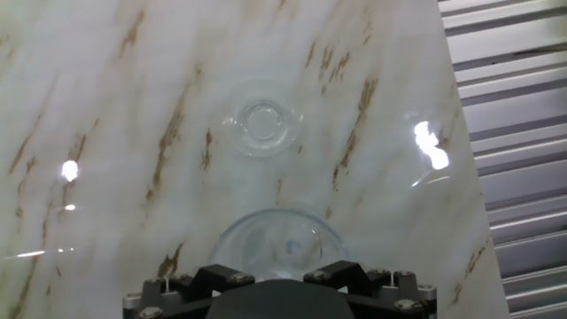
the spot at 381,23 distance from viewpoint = 43.6 centimeters
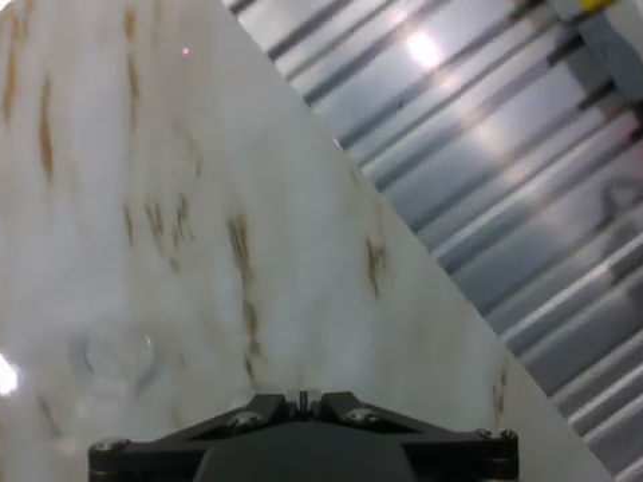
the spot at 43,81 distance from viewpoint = 40.9 centimeters
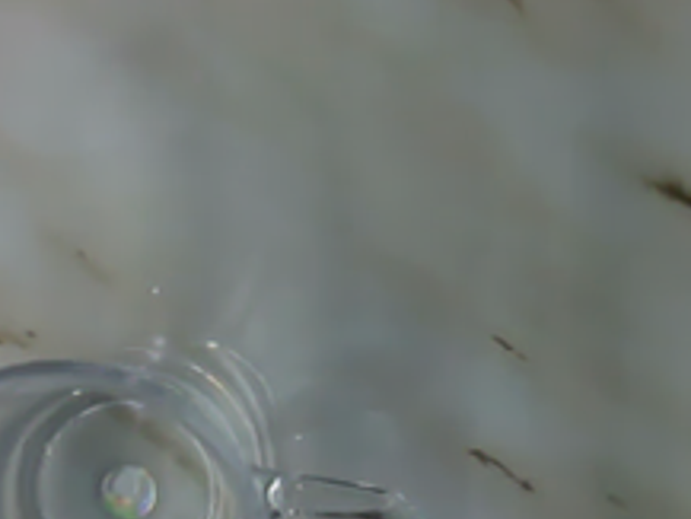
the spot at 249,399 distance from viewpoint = 42.1 centimeters
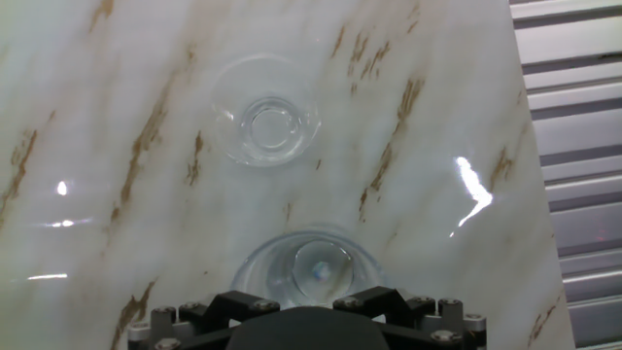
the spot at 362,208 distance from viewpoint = 36.3 centimeters
